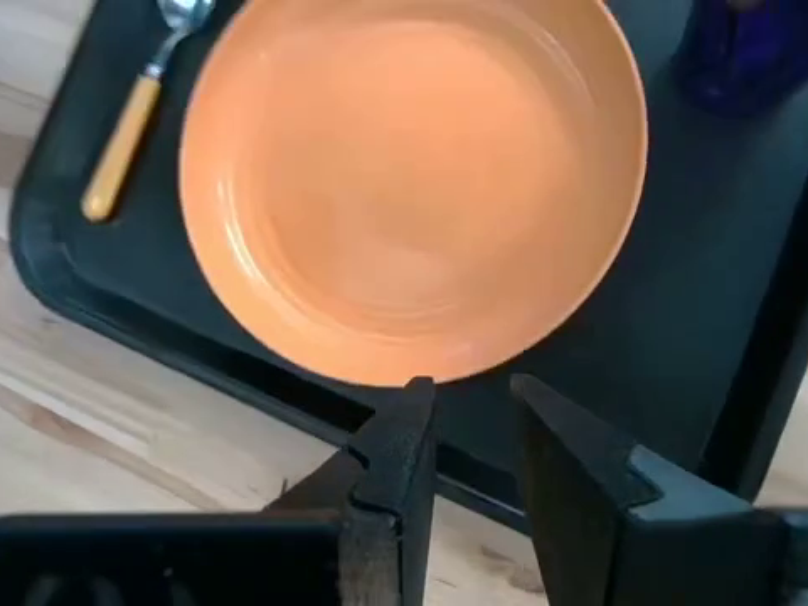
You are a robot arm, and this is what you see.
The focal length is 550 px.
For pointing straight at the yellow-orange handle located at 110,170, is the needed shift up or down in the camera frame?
up
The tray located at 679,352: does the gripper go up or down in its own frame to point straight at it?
down
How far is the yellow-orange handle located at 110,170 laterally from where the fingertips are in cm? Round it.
21 to the left
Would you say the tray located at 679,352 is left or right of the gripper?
right
